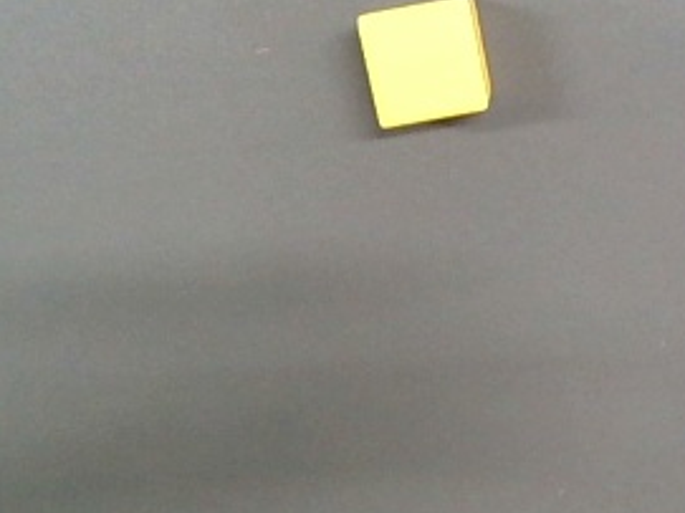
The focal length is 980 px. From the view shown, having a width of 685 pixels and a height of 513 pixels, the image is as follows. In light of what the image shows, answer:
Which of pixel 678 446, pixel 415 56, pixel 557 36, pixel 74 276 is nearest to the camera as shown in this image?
pixel 415 56

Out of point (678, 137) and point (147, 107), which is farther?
point (147, 107)

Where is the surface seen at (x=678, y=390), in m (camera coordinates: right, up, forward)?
(0.178, -0.071, 0.498)

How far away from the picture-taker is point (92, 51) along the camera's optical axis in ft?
1.662

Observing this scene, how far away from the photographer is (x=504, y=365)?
0.511 metres

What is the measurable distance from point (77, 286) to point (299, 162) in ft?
0.444

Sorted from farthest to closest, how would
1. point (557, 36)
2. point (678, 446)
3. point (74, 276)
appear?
point (74, 276), point (678, 446), point (557, 36)

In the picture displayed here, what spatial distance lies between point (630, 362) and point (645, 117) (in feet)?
0.423

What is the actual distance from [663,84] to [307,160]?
180 millimetres

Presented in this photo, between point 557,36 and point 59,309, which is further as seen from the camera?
point 59,309

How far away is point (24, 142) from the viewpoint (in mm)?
524

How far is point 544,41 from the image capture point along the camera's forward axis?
0.466m

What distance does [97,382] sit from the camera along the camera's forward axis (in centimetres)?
55.1

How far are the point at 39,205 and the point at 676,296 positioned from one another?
1.077ft

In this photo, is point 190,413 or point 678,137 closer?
point 678,137

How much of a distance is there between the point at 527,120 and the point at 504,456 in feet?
0.597

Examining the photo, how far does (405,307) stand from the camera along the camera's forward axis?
51.2 centimetres

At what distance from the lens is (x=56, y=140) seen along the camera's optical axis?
521mm

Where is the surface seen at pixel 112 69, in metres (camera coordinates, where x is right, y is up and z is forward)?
(-0.109, 0.091, 0.507)

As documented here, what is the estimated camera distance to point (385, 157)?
0.494 m

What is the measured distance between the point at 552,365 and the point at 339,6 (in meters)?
0.210

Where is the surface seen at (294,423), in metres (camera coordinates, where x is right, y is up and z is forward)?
(-0.024, -0.090, 0.539)

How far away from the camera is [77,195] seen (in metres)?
0.526
